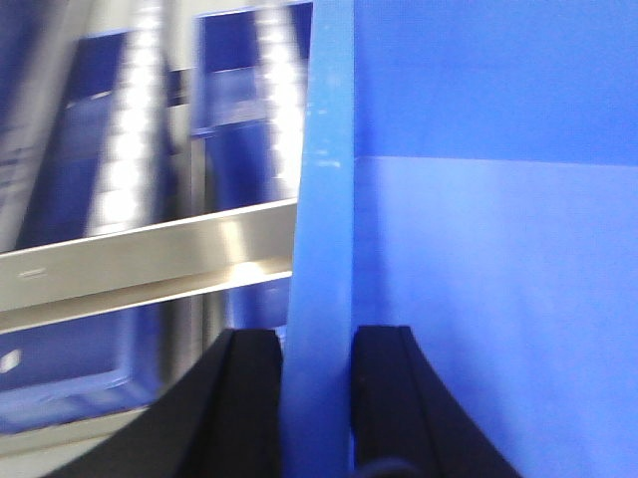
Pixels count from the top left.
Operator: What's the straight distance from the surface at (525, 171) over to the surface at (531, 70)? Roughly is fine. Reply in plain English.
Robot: Best guess: 3 in.
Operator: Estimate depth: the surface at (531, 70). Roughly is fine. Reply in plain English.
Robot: It's 11 in away.
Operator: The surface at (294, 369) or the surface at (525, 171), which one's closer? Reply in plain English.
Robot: The closer one is the surface at (294, 369).
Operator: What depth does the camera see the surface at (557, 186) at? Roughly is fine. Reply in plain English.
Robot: That's 13 in.
